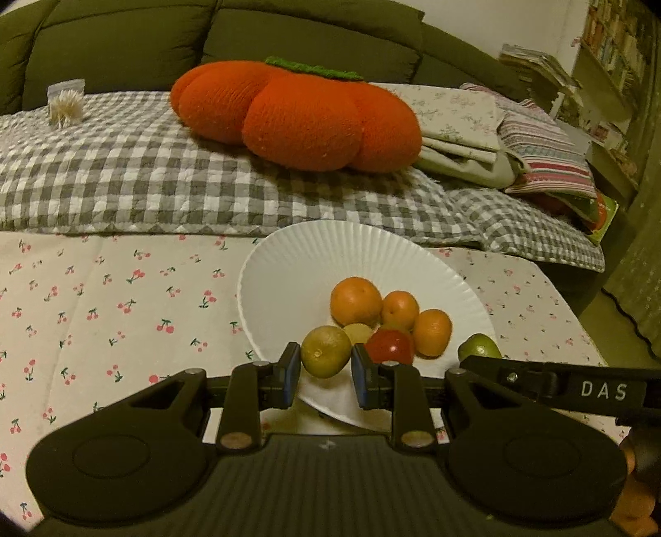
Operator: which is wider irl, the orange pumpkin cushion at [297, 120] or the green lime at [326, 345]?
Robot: The orange pumpkin cushion
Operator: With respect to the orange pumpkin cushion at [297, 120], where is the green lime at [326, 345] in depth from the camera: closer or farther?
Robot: Closer
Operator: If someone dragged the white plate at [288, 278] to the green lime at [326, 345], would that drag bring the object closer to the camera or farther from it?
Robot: Closer
